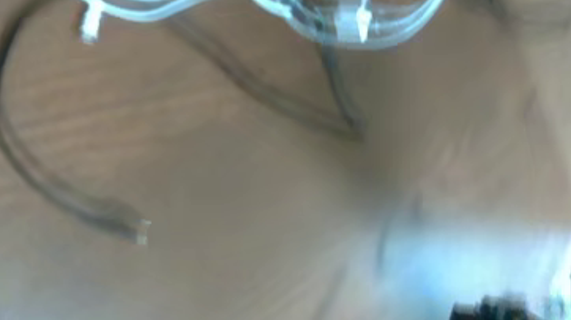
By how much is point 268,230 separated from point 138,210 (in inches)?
5.02

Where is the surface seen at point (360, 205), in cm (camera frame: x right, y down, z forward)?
(7.4, 4.7, 54.0)

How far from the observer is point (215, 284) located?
0.395m

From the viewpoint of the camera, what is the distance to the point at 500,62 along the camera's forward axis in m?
0.860

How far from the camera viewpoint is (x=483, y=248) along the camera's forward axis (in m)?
0.707

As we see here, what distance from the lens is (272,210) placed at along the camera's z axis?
45.2 centimetres

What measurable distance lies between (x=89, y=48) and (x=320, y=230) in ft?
0.871

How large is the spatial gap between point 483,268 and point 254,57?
430 millimetres

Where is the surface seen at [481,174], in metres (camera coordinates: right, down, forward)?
(0.267, 0.019, 0.742)

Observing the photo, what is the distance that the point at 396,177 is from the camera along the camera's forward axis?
59.4 centimetres

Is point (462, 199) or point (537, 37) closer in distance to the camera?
point (462, 199)

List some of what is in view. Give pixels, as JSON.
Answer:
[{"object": "white cable", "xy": [349, 19]}]

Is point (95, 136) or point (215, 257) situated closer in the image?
point (95, 136)

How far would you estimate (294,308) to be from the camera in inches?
17.69

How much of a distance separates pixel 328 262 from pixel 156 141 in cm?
20.8

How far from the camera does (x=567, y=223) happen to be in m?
0.927

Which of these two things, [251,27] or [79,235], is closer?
[79,235]

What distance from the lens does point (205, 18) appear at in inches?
17.19
